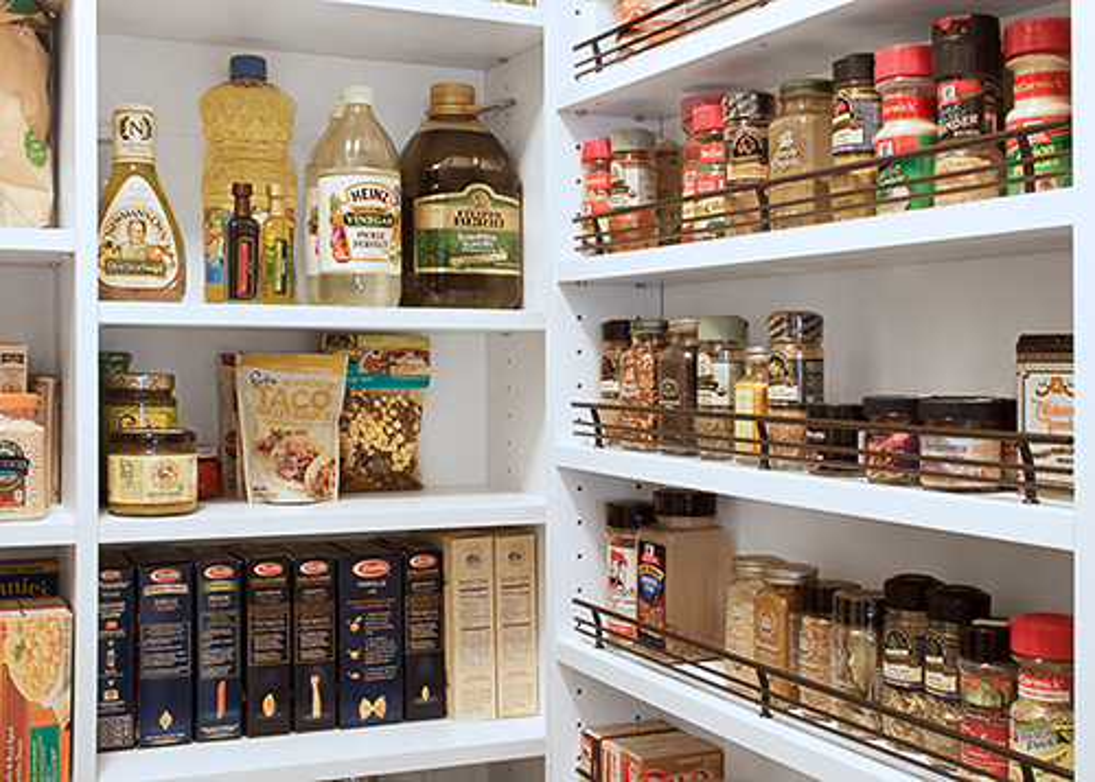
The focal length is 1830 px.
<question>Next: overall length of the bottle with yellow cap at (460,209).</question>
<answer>0.2m</answer>
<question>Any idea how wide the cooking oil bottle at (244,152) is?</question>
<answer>0.1m</answer>
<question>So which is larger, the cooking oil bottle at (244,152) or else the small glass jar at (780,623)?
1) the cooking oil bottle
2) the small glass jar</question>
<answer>1</answer>
